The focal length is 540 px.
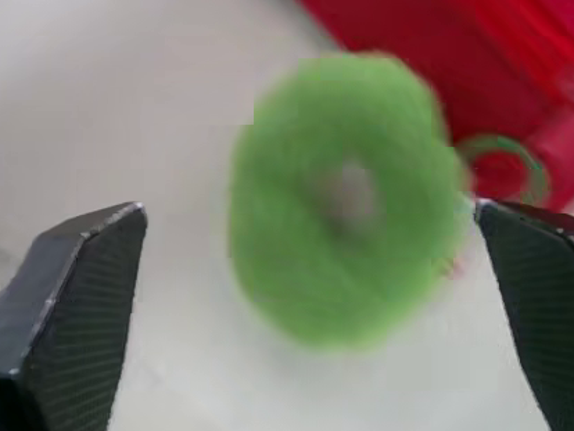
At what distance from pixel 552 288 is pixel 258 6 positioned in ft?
0.398

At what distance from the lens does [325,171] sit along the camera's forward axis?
0.146 meters

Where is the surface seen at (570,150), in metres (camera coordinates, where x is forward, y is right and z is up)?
(0.135, 0.069, 0.016)

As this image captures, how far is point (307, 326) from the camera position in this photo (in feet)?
0.466

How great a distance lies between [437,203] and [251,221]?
0.048 m

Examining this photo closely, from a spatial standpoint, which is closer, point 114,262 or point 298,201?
point 114,262

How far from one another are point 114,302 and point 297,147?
0.252ft

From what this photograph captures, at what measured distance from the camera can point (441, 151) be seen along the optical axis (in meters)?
0.134

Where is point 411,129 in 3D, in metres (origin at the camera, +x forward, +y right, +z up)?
(0.134, 0.030, 0.021)

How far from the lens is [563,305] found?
0.076 metres

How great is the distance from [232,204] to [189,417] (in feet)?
0.195

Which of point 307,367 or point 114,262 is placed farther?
point 307,367

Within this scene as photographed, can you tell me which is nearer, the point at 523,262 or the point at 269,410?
the point at 523,262

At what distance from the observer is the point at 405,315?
0.470 ft

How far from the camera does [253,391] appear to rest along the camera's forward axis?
0.149m

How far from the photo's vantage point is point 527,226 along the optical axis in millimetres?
86

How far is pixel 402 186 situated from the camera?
5.36 inches

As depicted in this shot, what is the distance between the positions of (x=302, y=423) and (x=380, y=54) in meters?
0.104

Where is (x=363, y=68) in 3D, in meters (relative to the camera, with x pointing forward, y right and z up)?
(0.139, 0.020, 0.038)

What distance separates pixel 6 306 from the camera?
6.1 centimetres

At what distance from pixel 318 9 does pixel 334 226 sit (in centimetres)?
6.7
